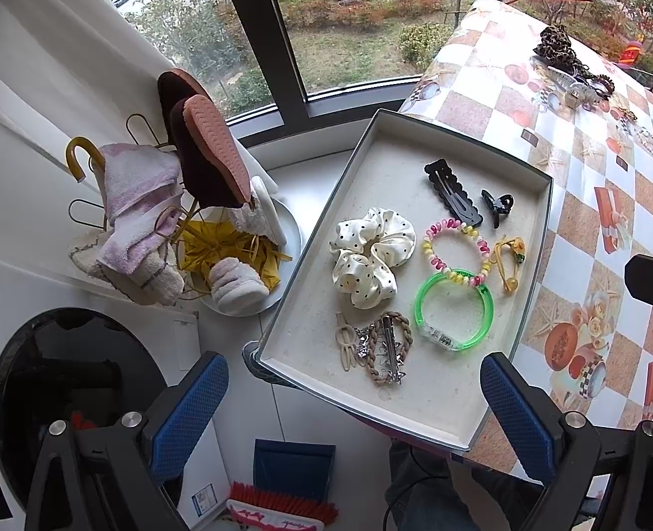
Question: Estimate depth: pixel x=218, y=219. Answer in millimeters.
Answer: 887 millimeters

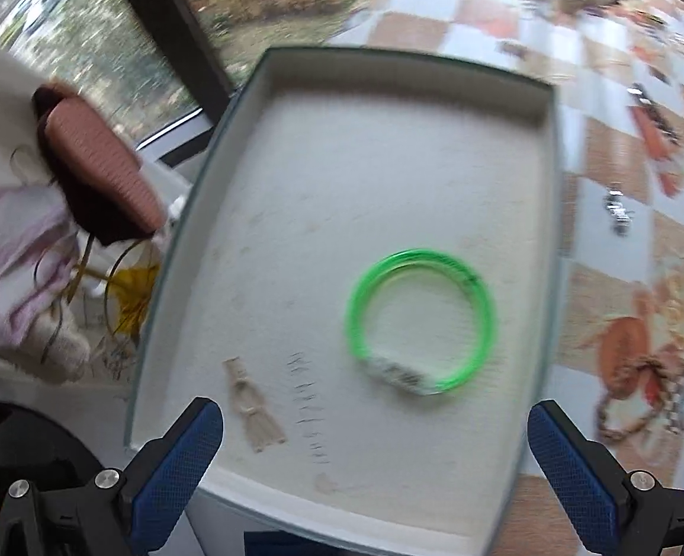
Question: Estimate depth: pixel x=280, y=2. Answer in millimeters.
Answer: 1530 millimeters

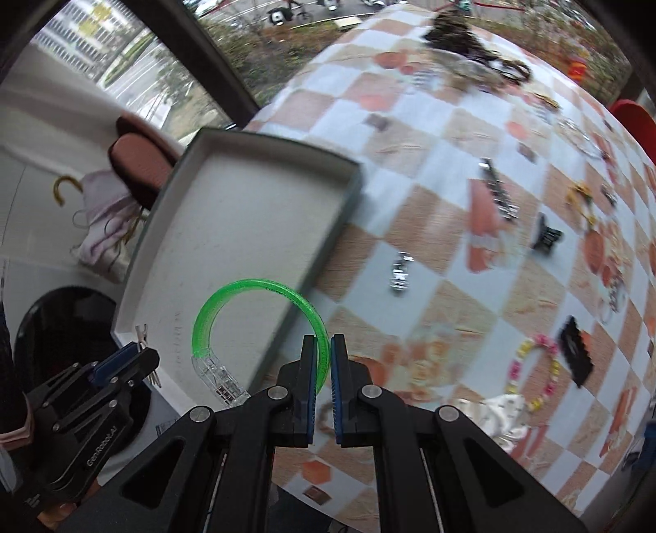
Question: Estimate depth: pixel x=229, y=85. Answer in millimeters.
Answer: 519 millimeters

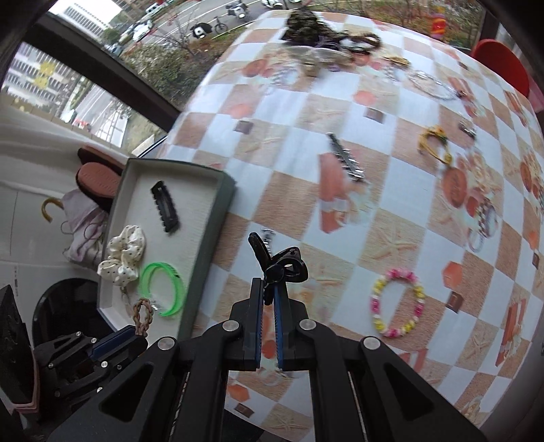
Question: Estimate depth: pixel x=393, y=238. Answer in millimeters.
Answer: 193 millimeters

